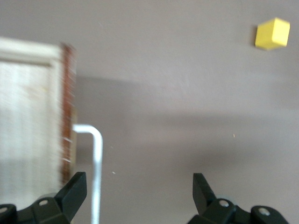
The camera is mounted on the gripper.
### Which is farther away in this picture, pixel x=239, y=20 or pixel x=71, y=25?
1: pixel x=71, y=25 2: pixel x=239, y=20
2

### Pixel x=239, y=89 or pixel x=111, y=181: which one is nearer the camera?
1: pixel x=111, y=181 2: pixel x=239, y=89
1

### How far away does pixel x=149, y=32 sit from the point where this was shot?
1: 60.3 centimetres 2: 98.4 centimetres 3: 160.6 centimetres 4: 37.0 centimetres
4

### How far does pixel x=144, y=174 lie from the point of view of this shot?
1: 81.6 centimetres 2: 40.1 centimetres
2

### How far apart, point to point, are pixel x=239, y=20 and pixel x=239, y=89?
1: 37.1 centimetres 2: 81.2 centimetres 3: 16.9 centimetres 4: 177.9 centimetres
3

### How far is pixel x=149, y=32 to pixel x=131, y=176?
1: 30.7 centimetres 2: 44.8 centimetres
1

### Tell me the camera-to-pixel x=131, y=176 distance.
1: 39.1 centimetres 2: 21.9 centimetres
1

